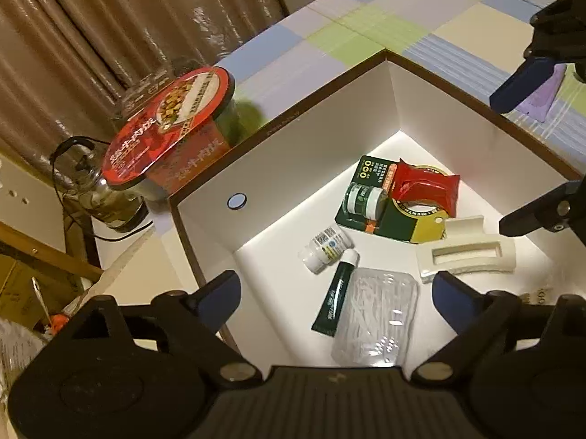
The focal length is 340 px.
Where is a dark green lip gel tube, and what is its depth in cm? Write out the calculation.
Pixel: (327, 319)
Edges: (322, 333), (350, 249)
Size in pixels = sqrt((350 - 322)**2 + (333 - 249)**2) = 89 px
Actual size ~ 8.1 cm
Distance from the camera = focal length * actual size / size in pixels = 340 * 8.1 / 89 = 30.9 cm
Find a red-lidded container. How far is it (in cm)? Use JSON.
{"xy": [186, 126], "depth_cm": 35.0}
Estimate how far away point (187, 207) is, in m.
0.276
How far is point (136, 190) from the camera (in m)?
0.351
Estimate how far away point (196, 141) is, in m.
0.366
